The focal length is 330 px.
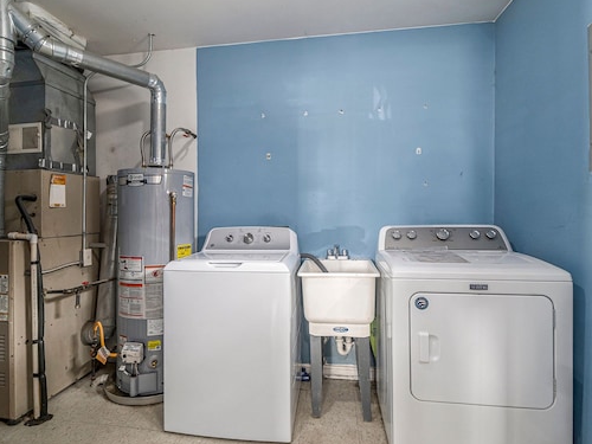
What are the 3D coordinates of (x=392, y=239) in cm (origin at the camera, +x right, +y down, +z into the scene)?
(61, 11, 222)

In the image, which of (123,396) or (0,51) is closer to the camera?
(0,51)

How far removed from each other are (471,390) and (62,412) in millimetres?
2210

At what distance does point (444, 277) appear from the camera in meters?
1.53

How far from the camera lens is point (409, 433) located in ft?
5.10

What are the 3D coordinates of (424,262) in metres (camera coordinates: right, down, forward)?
(0.62, 0.20, 1.71)

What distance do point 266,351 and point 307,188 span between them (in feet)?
3.89

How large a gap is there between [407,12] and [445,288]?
5.75 feet

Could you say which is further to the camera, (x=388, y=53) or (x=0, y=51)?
(x=388, y=53)

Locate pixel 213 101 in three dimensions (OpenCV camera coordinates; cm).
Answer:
(-63, -92, 249)

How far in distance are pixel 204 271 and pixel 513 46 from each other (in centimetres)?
220

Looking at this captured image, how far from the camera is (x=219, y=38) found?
94.5 inches

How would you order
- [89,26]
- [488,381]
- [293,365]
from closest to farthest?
[488,381] → [293,365] → [89,26]

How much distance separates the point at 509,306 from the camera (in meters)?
1.50

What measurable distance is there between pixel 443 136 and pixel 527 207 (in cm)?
70

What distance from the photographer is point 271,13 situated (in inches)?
83.9

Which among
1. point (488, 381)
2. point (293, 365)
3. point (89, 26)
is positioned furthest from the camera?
point (89, 26)

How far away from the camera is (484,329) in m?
1.52

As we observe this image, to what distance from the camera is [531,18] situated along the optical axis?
6.17 ft

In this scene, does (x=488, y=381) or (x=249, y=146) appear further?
(x=249, y=146)

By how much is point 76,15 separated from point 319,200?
2.01m

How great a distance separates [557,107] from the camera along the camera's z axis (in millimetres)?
1670

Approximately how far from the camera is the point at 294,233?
2.24 metres
